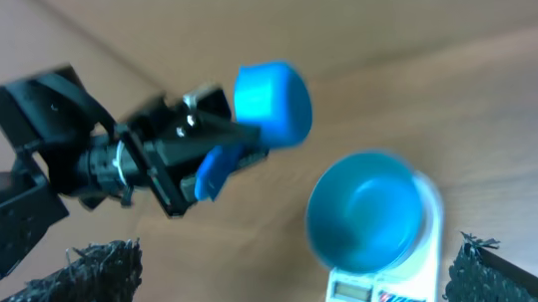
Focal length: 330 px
(1) Picture-wise, does getting the round blue bowl seen at [365, 204] to the white scale seen at [389, 295] require moving it down or up?
Solution: Down
(2) Is rightward gripper motion going to take it away from the round blue bowl seen at [365, 204]? (yes/no)
Solution: No
(3) Which side should the gripper move toward to increase its distance from the white scale seen at [389, 295]?
Solution: Left
(4) Picture the gripper moving 79 cm forward the way it points: would its fingertips end up short of the round blue bowl seen at [365, 204]? (yes/no)
Solution: No
